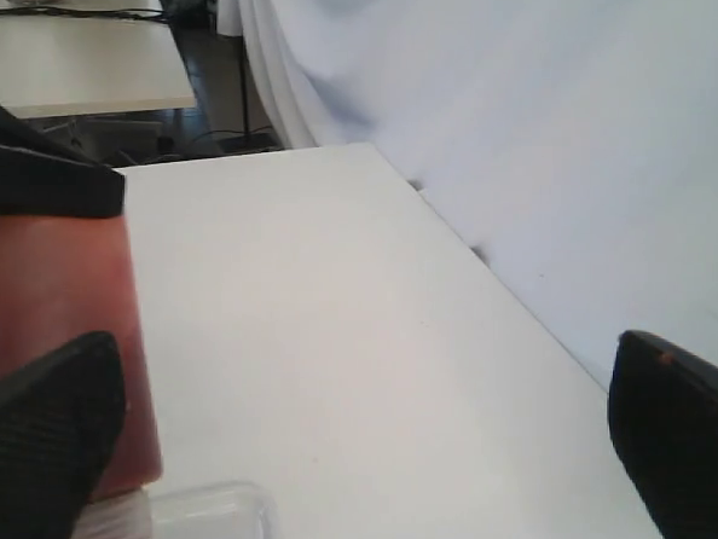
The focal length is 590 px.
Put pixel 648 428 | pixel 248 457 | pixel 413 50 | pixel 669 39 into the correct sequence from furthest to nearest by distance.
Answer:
pixel 413 50, pixel 248 457, pixel 669 39, pixel 648 428

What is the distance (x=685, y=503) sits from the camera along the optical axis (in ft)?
0.325

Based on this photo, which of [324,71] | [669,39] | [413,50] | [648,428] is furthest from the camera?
[324,71]

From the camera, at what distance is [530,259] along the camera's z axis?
639 millimetres

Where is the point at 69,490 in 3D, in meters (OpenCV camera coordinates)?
(-0.049, 0.037, 0.104)

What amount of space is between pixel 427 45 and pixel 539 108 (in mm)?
246

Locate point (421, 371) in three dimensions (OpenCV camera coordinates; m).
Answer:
(0.060, 0.098, 0.581)

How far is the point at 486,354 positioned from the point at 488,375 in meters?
0.028

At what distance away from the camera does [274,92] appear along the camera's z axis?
145.1 cm

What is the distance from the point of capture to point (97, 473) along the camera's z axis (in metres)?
0.113

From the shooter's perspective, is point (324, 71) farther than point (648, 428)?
Yes

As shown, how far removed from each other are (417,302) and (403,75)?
0.356 meters

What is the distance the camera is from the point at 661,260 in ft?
1.514

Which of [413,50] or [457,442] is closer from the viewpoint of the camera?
[457,442]

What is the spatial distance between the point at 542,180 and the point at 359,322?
23.5 cm

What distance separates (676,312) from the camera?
1.510 feet

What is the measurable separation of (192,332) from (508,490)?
1.087 feet

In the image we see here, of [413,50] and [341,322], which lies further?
[413,50]

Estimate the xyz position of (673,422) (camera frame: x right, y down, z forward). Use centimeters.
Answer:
(5.2, 2.5, 10.1)

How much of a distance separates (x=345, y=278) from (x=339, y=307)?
0.174ft

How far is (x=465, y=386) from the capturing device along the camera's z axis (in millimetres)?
571

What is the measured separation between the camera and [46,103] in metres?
1.160

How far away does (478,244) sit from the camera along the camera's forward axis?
736mm
